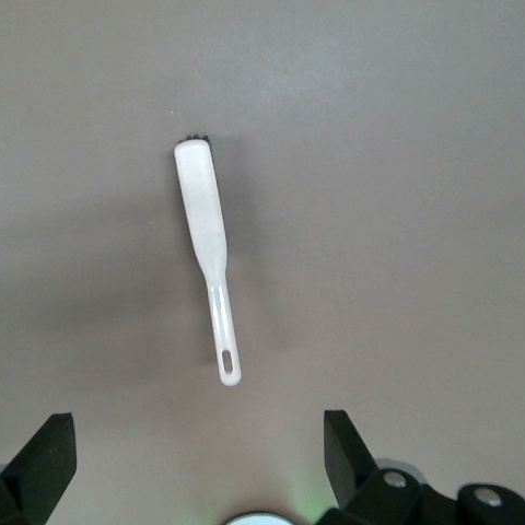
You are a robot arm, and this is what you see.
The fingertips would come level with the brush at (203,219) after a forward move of thirty-three centimetres.
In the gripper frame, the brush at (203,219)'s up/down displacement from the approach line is seven centimetres up.
